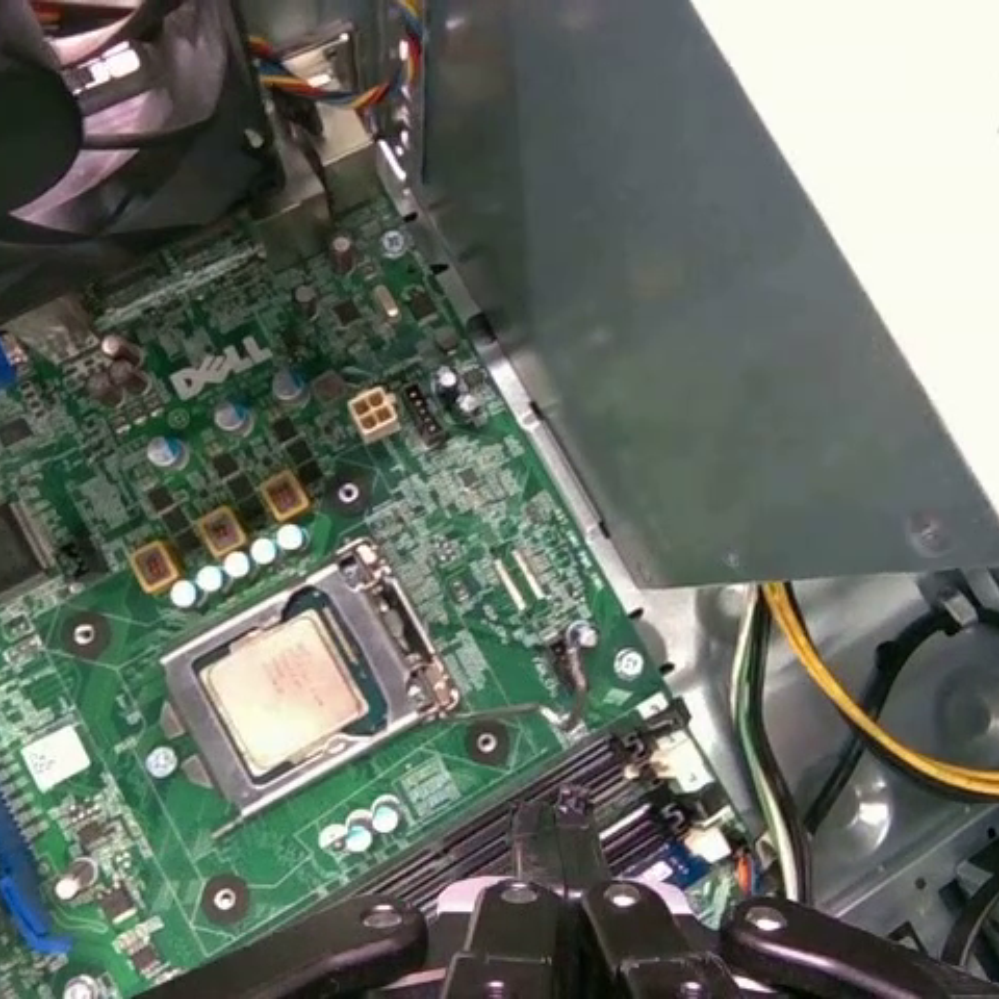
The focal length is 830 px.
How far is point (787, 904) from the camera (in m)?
0.105
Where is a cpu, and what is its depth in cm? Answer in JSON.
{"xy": [282, 689], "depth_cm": 20.7}
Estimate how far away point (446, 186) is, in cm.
21.0
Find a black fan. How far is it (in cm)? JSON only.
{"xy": [5, 144], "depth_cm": 12.6}
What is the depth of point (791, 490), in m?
0.126
